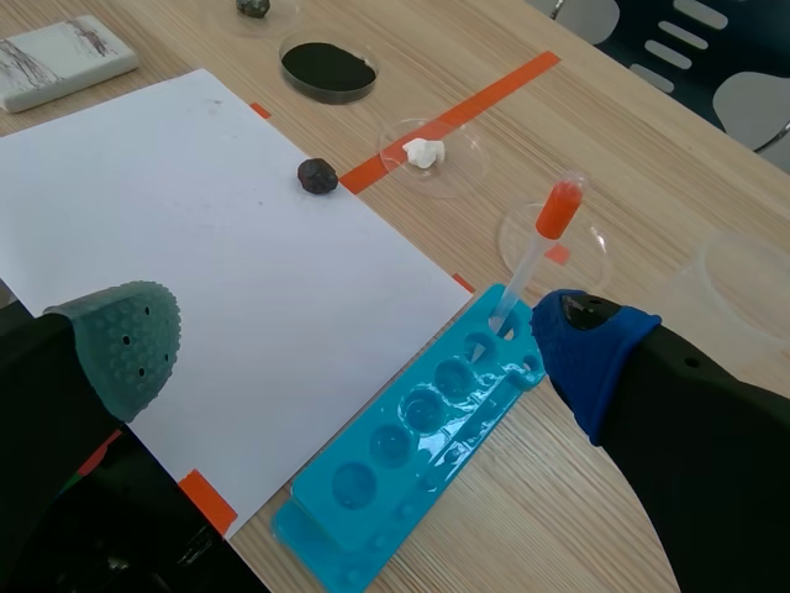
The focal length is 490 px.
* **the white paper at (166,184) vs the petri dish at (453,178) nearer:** the white paper
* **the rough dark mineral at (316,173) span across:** 1.1 inches
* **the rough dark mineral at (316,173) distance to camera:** 13.6 inches
